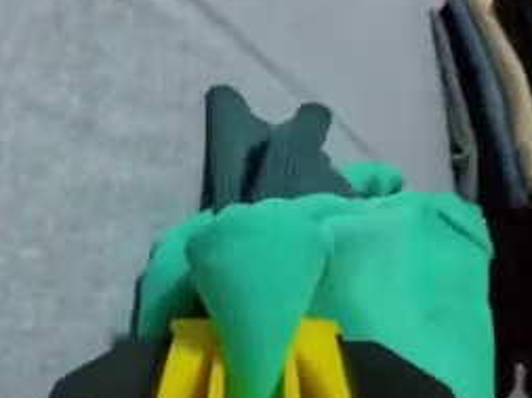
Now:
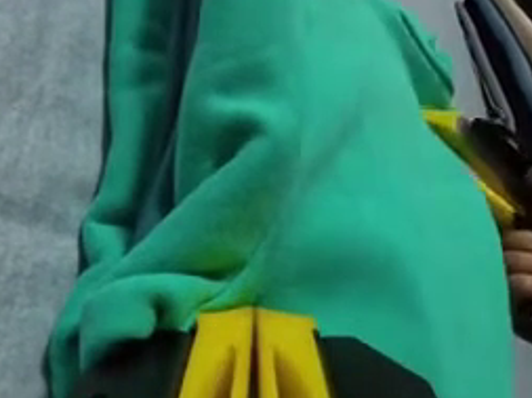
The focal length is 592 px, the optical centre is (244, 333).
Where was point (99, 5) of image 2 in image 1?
out of view
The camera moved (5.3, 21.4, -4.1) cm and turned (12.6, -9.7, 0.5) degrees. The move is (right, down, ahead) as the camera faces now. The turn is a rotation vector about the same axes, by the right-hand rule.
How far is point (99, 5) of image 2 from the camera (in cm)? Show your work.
In image 1: out of view, so can't triangulate
Estimated depth: about 17.8 cm
